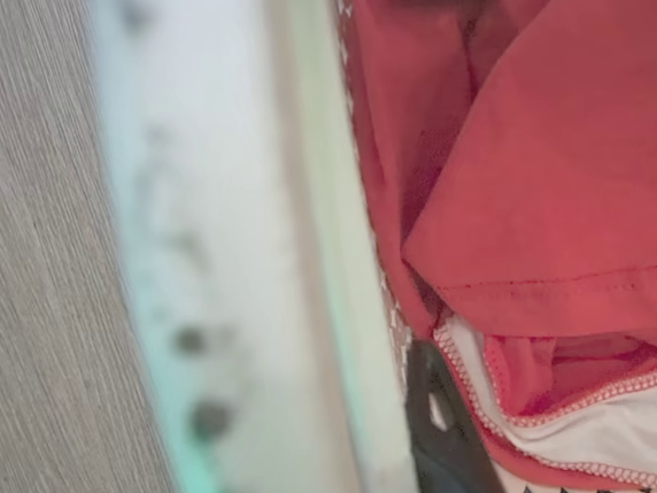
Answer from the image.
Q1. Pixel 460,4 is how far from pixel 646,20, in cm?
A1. 6.2 centimetres

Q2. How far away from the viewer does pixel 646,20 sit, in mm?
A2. 98 millimetres

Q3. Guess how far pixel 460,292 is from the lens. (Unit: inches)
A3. 5.8 inches

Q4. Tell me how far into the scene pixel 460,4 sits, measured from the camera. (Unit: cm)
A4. 15.1 centimetres

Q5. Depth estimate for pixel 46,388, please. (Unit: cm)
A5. 40.1 centimetres

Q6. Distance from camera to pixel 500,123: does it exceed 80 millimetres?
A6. yes

